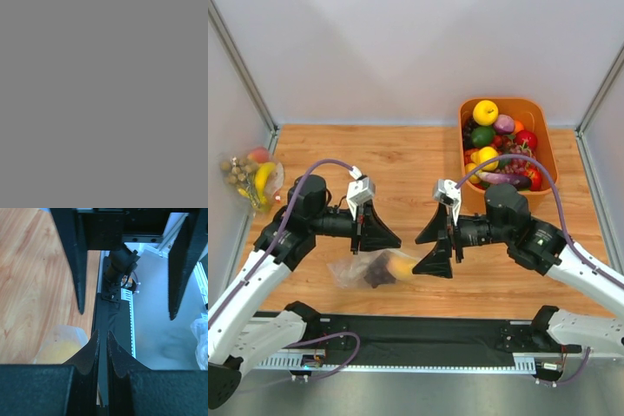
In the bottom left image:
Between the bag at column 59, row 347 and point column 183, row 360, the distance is 15.9 inches.
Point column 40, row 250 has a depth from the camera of 21.5 inches.
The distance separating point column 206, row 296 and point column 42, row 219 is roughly 30.8 inches.
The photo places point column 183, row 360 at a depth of 21.8 inches.
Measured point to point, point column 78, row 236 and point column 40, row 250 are 18.4 inches apart.
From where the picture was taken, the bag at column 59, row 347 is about 16.4 inches away.
